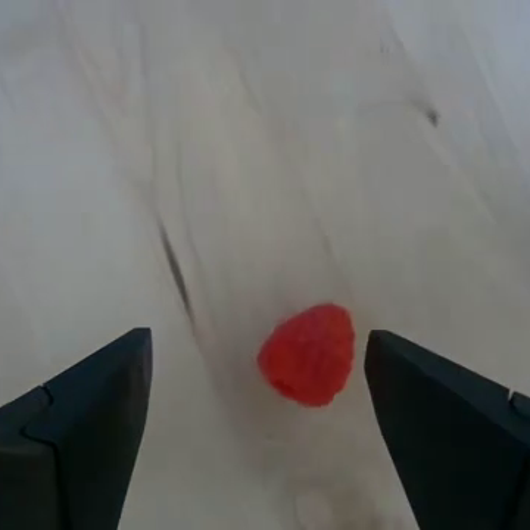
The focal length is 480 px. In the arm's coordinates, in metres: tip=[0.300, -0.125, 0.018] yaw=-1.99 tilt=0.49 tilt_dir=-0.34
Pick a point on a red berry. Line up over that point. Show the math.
Red berry: at (306, 354)
Going straight down, the gripper lands at: (259, 350)
Offset right in the picture ≈ 0.012 m
Offset up in the picture ≈ -0.001 m
Picture right, in the arm's axes = (cos(yaw), sin(yaw)) = (cos(-1.99), sin(-1.99)) = (-0.407, -0.913)
Picture up, in the arm's axes = (-sin(yaw), cos(yaw)) = (0.913, -0.407)
Move = offset right × picture right + offset up × picture up = 0.012 × (-0.407, -0.913) + (-0.001) × (0.913, -0.407) = (-0.006, -0.011) m
Goal = tip + move = (0.300, -0.125) + (-0.006, -0.011) = (0.294, -0.136) m
Distance to move = √((-0.006)² + (-0.011)²) = 0.013 m
Lined up before the move (within 0.02 m)? 0.013 < 0.02, so yes
